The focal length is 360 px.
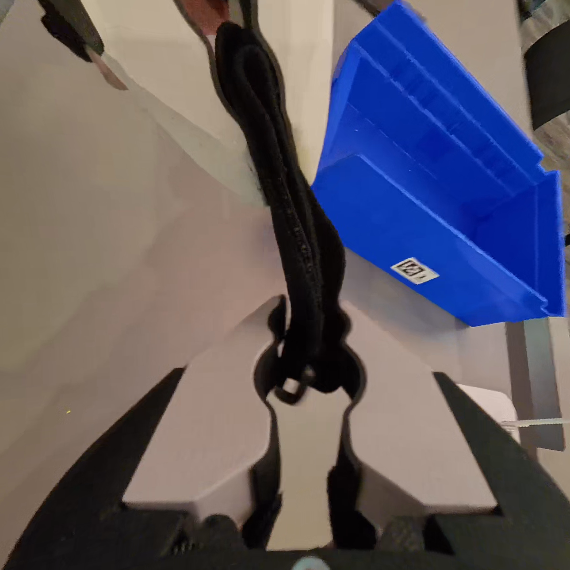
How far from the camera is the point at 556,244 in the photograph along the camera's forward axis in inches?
15.48

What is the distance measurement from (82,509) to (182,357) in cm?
20.4

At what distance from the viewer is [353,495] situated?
0.230 feet

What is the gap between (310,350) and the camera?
0.344 feet

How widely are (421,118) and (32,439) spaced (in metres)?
0.477

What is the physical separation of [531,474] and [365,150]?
0.428 metres

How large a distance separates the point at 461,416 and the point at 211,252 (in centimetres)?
25.2

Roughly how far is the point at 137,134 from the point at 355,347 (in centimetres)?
28.1

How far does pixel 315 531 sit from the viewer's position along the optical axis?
252 mm

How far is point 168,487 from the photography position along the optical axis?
62 millimetres

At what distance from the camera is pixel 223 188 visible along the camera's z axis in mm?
329

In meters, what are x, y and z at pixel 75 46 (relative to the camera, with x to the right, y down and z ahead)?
(-0.064, -0.072, 0.128)

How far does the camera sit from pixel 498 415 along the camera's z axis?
0.393 meters

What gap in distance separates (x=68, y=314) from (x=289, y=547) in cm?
22.5

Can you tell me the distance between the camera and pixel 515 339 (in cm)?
46.9

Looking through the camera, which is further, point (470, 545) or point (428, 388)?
point (428, 388)

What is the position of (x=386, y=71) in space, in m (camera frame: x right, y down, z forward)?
(0.112, -0.224, 0.416)

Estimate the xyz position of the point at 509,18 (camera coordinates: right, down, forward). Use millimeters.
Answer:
(509, -584, 863)

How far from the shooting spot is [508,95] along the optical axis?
0.735 metres
